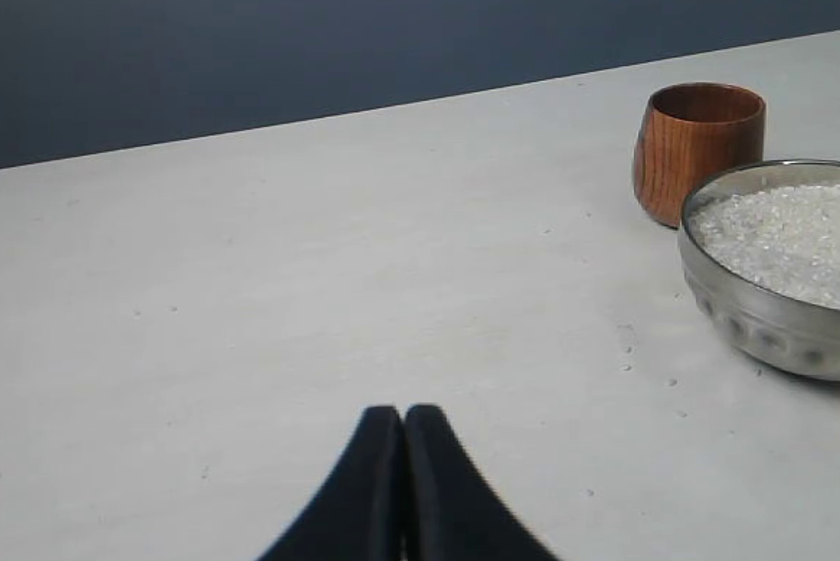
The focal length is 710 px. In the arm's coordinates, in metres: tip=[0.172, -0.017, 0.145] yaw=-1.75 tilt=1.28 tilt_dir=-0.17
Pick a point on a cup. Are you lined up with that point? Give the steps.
Cup: pixel (702, 129)
Spot straight below the gripper: below the image
Error right in the image ~ 0.176 m
Error up in the image ~ 0.308 m
Image right, in the arm's axes = (cos(yaw), sin(yaw)) = (cos(-1.75), sin(-1.75)) = (-0.178, -0.984)
Image up, in the arm's axes = (-sin(yaw), cos(yaw)) = (0.984, -0.178)
Move = error right * image right + error up * image up = 0.176 * (-0.178, -0.984) + 0.308 * (0.984, -0.178) = (0.272, -0.228) m
New position = tip + move = (0.172, -0.017) + (0.272, -0.228) = (0.444, -0.245) m
Distance to move = sqrt(0.272**2 + (-0.228)**2) = 0.355 m
Lined up (within 0.02 m)? 0.355 >= 0.02, so no
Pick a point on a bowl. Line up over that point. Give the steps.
Bowl: pixel (801, 338)
Spot straight below the gripper: below the image
Error right in the image ~ 0.169 m
Error up in the image ~ 0.151 m
Image right, in the arm's axes = (cos(yaw), sin(yaw)) = (cos(-1.75), sin(-1.75)) = (-0.178, -0.984)
Image up, in the arm's axes = (-sin(yaw), cos(yaw)) = (0.984, -0.178)
Move = error right * image right + error up * image up = 0.169 * (-0.178, -0.984) + 0.151 * (0.984, -0.178) = (0.119, -0.193) m
New position = tip + move = (0.172, -0.017) + (0.119, -0.193) = (0.291, -0.210) m
Distance to move = sqrt(0.119**2 + (-0.193)**2) = 0.227 m
Lined up before moving (within 0.02 m)? 0.227 >= 0.02, so no
